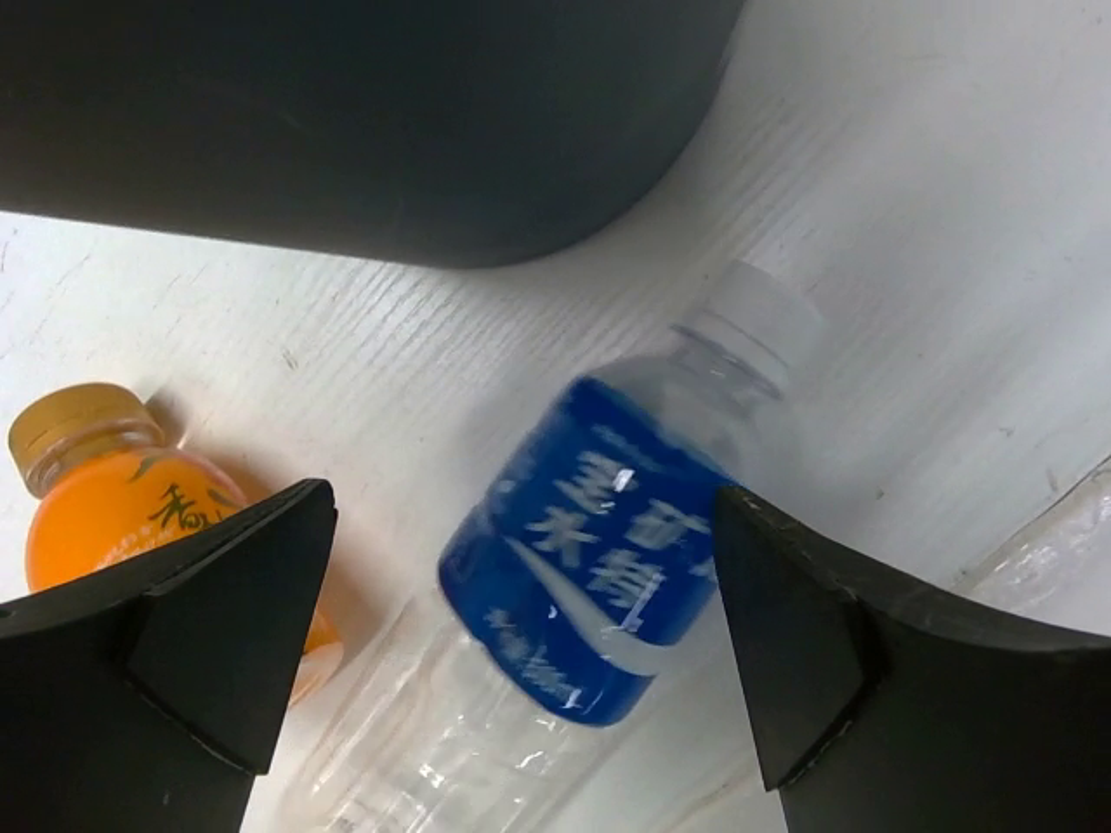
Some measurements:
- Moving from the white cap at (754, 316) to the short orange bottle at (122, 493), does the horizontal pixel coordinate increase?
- No.
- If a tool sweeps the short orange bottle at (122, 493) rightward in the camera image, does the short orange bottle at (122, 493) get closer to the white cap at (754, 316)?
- Yes.
